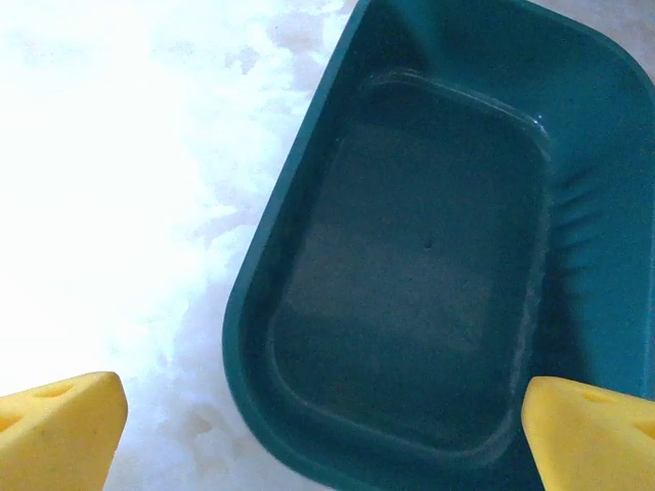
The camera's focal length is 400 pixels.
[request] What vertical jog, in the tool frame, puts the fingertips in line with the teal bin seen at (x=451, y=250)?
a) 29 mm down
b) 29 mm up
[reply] a)
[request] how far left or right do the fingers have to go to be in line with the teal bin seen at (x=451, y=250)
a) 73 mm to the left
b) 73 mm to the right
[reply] b)
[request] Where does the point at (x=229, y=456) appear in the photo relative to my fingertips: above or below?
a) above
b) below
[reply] b)
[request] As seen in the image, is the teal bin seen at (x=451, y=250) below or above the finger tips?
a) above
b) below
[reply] a)
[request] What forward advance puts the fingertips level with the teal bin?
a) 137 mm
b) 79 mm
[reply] a)
